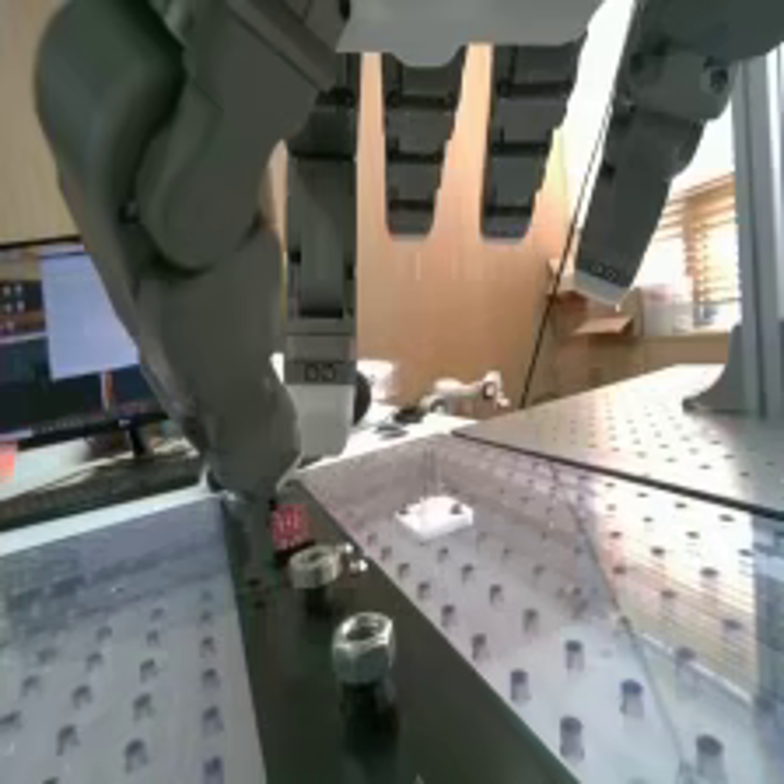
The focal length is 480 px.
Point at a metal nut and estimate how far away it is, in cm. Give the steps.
Position in the image: (362, 645)
Edges: (334, 649), (393, 649)
Span in pixels = 393 - 334 = 59 px
True span: about 1.9 cm
Distance = focal length * true span / span in pixels = 480 * 1.9 / 59 = 15.5 cm
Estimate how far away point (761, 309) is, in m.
0.407
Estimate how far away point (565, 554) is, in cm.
24.1
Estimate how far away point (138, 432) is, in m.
1.055
